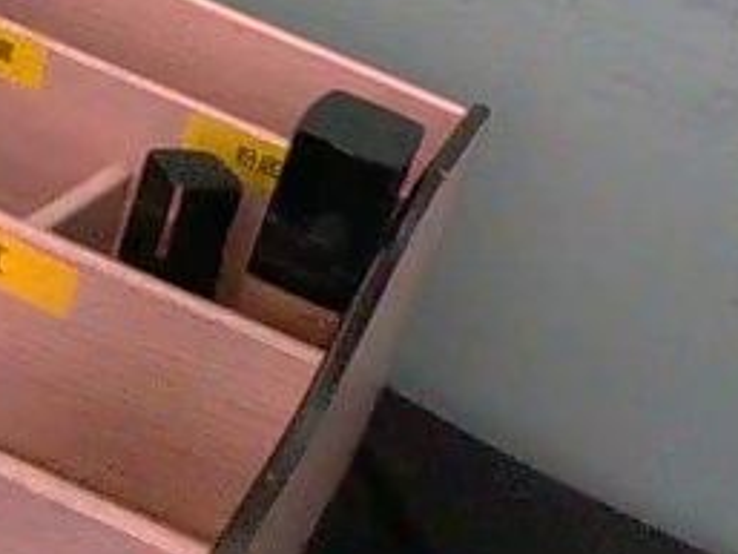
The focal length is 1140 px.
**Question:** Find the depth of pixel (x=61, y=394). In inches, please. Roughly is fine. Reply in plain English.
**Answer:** 11 inches, roughly.

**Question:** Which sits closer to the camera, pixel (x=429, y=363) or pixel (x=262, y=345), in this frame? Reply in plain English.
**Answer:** Looks like pixel (x=262, y=345).

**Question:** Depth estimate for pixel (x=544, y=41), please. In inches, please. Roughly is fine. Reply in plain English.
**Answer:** Estimated at 15 inches.

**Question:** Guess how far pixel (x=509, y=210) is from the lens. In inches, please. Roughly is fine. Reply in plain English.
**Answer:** Somewhere near 17 inches.

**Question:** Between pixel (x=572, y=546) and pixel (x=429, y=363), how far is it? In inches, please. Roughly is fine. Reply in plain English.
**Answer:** Around 4 inches.

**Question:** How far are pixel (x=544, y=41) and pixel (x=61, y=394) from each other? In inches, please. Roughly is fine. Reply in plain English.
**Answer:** About 8 inches apart.

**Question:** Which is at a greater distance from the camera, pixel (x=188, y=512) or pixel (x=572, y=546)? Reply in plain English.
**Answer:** Farther: pixel (x=572, y=546)

